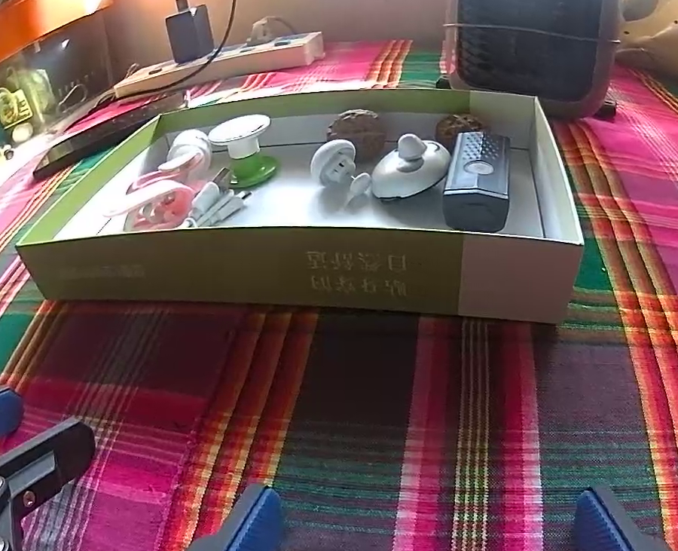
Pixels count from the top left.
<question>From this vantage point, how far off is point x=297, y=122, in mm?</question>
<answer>275</answer>
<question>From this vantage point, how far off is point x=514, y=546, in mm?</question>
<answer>96</answer>
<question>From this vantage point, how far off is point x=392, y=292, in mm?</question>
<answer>154</answer>
